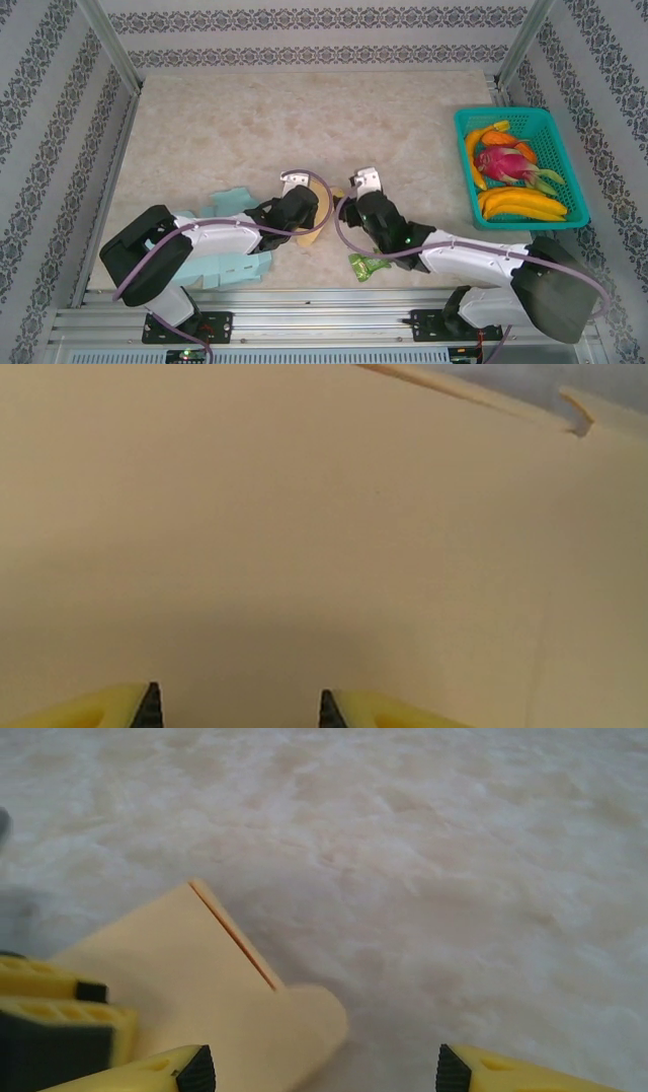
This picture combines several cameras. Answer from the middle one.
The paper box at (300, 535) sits 0.03 m from the gripper's fingertips.
